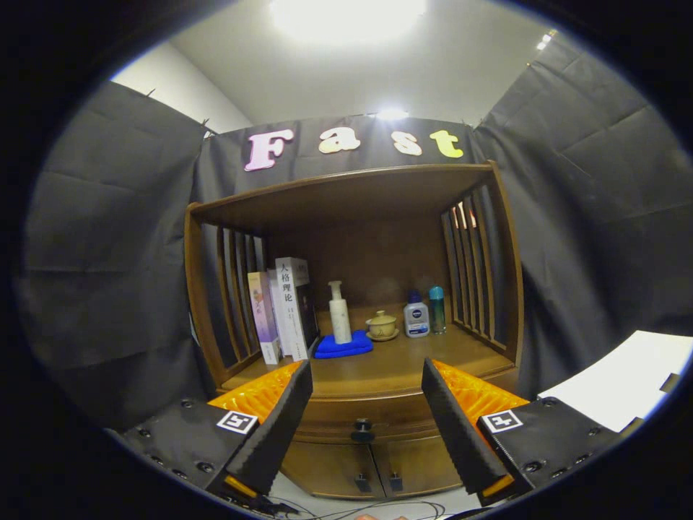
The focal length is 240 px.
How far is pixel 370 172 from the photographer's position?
0.34 meters

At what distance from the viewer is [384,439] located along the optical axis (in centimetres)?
29.1

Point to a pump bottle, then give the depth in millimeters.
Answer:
[339,312], 563 millimeters

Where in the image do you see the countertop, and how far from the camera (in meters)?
[401, 365], 0.413 meters

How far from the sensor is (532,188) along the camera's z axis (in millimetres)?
883

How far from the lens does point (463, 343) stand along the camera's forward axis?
17.94 inches

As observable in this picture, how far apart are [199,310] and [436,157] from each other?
4.828 feet

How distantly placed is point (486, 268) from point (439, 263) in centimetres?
25.5

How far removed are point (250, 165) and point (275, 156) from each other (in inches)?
5.82

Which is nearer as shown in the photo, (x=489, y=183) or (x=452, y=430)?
(x=452, y=430)

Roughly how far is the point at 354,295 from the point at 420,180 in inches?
16.23

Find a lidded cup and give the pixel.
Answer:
[382,325]

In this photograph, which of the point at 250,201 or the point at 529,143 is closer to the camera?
the point at 250,201

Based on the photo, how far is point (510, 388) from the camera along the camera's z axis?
27.4cm

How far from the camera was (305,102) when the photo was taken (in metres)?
1.62

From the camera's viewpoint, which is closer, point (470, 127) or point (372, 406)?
point (372, 406)

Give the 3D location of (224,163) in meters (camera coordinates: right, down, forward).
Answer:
(-0.684, -0.610, 1.080)

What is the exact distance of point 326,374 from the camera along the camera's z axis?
1.344 feet

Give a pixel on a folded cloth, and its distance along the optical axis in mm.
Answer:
(343, 347), 506 mm

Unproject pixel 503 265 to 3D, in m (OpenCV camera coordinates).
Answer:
(0.250, 0.008, 0.320)

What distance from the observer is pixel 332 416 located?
30.6 centimetres

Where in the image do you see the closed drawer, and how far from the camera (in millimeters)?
[365,419], 298 millimeters
